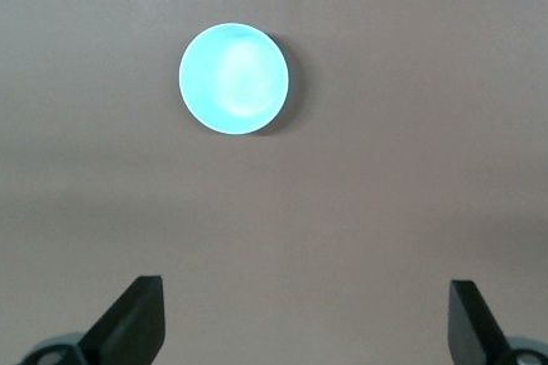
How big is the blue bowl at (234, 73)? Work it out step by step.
True size ≈ 12.1 cm
Opposite edges: (234, 24), (234, 134)
Apparent size = 134 - 24 = 110 px
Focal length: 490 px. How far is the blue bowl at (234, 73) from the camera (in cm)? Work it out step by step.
Depth = focal length * true size / apparent size = 490 * 12.1 / 110 = 53.9 cm
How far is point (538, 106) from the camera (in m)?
0.549
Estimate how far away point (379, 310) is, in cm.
58.9
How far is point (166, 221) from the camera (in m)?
0.597
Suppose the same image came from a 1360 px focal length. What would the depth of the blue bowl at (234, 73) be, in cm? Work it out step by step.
Depth = focal length * true size / apparent size = 1360 * 12.1 / 110 = 149.6 cm
